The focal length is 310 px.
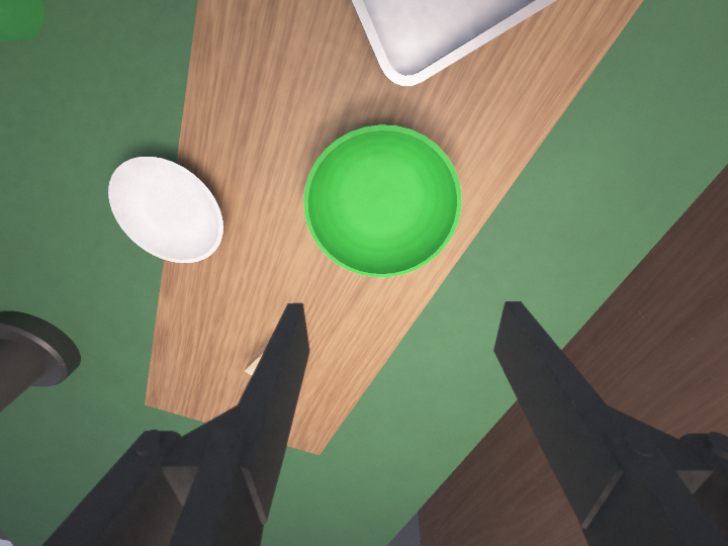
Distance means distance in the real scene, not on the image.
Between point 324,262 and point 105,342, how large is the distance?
0.255m

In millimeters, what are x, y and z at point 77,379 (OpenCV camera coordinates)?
(-328, 122, 358)

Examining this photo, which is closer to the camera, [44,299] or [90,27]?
[90,27]

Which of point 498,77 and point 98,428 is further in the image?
point 98,428

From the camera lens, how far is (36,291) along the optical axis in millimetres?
293

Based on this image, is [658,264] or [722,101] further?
[658,264]

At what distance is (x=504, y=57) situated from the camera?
18.5 centimetres

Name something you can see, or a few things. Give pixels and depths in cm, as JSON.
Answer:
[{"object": "bowl", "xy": [382, 200], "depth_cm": 22.9}]

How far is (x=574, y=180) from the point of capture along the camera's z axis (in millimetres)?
221

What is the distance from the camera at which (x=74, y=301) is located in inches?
11.72

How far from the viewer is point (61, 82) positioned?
0.664 feet

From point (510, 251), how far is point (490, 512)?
2.612 ft

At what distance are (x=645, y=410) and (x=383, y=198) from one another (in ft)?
1.853

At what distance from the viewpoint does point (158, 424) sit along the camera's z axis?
1.302 ft

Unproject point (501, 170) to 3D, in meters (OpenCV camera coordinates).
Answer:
(0.096, -0.072, 0.219)

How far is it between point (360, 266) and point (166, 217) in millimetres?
156

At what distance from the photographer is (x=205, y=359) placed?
331 mm

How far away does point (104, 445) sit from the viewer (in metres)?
0.428
